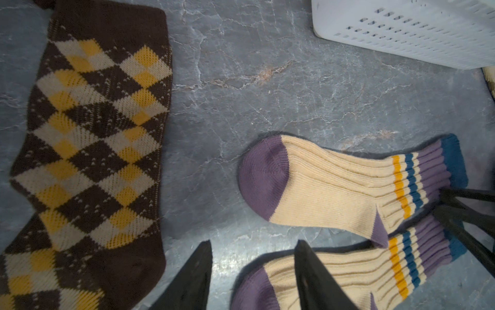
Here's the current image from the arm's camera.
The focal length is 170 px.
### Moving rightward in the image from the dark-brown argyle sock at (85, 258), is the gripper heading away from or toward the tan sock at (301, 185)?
toward

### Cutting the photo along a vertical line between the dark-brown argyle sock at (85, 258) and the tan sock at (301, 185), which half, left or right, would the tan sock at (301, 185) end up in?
right

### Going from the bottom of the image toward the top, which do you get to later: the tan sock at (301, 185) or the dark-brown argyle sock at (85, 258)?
the tan sock

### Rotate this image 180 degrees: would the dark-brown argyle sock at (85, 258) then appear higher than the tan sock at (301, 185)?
yes

